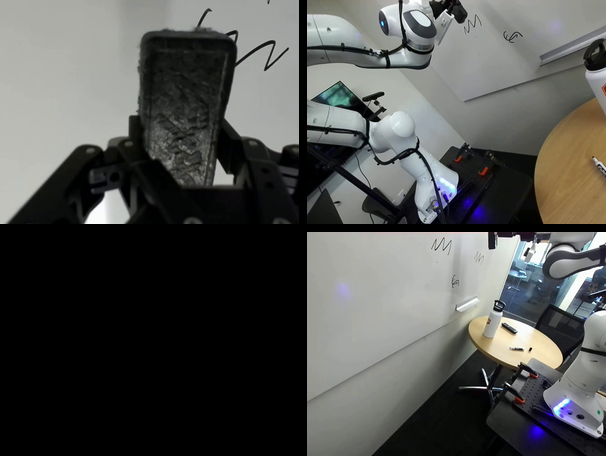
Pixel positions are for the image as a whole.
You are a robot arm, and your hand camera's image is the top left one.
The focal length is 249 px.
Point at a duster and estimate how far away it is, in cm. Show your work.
Pixel: (185, 91)
Edge pixels: (138, 97), (225, 112)
Apparent span = √((225 − 138)² + (112 − 97)²) = 88 px
Real span ≈ 4.8 cm
Depth = focal length × real span / apparent span = 249 × 4.8 / 88 = 13.6 cm
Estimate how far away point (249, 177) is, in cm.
9.4
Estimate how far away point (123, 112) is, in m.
0.32
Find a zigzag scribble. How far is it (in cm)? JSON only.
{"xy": [271, 53], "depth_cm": 31.2}
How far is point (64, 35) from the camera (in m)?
0.29
